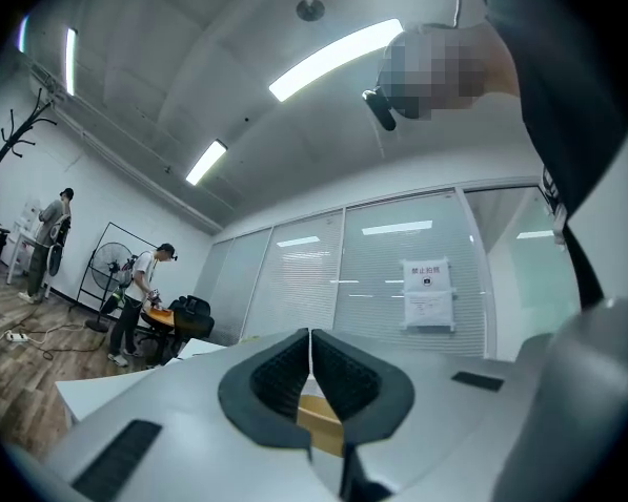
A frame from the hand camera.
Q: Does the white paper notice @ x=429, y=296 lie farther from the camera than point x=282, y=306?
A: No.
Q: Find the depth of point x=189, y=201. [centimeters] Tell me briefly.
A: The distance from the camera to point x=189, y=201 is 344.5 cm.
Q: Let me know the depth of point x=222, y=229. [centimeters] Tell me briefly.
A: Point x=222, y=229 sits 374.3 cm from the camera.
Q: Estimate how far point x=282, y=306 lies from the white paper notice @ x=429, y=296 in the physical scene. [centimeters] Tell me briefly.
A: distance from the white paper notice @ x=429, y=296 to point x=282, y=306 is roughly 142.2 cm
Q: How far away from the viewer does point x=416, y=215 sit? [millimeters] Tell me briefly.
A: Along the camera's viewing axis, point x=416, y=215 is 1301 mm out.
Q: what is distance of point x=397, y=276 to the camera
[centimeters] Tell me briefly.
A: In camera coordinates, point x=397, y=276 has a depth of 119.4 cm.
